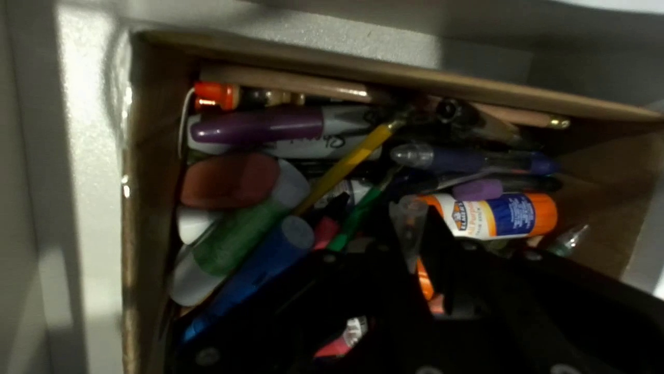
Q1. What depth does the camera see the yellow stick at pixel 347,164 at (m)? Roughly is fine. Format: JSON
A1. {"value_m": 0.16}

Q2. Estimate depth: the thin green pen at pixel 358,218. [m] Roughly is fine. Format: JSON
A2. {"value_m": 0.16}

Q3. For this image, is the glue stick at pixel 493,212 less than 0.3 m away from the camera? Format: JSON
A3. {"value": true}

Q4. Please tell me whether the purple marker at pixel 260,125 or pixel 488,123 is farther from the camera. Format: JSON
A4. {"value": "pixel 488,123"}

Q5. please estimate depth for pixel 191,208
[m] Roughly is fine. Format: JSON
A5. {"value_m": 0.17}

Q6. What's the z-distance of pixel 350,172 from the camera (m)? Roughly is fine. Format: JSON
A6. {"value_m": 0.17}

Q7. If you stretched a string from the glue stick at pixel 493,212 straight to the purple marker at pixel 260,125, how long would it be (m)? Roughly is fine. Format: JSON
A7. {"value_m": 0.13}

